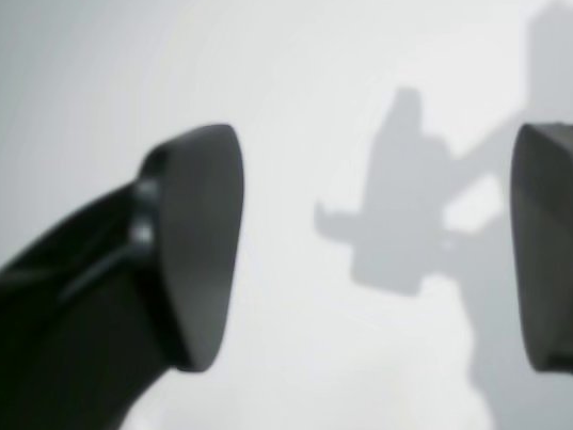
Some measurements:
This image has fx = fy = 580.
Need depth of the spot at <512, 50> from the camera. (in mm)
193 millimeters.
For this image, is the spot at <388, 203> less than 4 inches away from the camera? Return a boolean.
False
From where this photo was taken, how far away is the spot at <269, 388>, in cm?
27.9 centimeters.
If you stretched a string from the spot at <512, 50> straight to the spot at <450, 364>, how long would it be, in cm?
11.7 centimeters.
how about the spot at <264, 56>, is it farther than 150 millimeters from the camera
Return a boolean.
True
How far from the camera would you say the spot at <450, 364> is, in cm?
21.0 centimeters.
